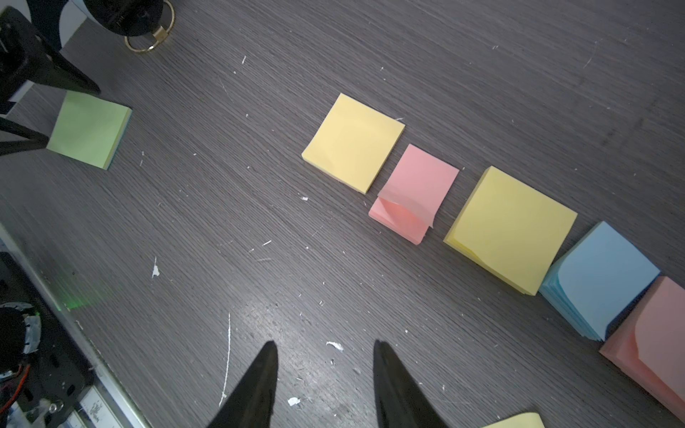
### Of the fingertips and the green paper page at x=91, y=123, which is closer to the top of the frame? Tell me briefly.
The green paper page at x=91, y=123 is nearer the top of the frame than the fingertips.

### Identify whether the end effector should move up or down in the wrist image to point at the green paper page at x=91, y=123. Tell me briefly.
Up, as the camera sees it.

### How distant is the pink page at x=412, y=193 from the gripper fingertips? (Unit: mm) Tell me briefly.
163 millimeters, roughly.

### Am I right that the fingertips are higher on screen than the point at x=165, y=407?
Yes.

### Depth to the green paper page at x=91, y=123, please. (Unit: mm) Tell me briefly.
294 millimeters, roughly.

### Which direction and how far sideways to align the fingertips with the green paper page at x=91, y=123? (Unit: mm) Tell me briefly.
I'd say 295 millimeters to the left.

